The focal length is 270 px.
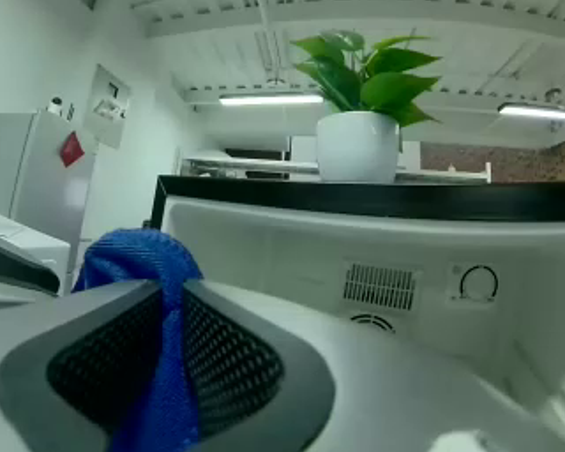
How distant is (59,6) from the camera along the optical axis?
97.6cm

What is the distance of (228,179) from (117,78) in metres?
2.278

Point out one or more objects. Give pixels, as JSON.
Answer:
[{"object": "cloth", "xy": [156, 394]}]

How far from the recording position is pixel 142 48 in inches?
75.25

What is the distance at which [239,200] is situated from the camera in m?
0.225

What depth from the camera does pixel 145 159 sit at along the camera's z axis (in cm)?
241.0

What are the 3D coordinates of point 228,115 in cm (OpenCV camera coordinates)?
(-72.9, -161.5, 369.2)

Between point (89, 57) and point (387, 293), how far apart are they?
87.04 inches

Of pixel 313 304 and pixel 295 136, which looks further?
pixel 295 136

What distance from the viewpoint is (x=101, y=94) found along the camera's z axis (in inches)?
61.63

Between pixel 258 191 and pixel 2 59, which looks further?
pixel 2 59

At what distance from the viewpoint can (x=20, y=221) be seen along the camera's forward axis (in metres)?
0.809

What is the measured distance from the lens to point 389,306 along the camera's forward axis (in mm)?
370

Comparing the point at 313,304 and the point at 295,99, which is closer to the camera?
the point at 313,304

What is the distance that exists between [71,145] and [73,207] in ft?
1.154

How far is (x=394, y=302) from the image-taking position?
1.206ft

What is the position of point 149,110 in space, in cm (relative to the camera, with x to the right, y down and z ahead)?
(-130.5, -115.4, 228.4)

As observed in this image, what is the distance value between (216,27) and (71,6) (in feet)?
4.163
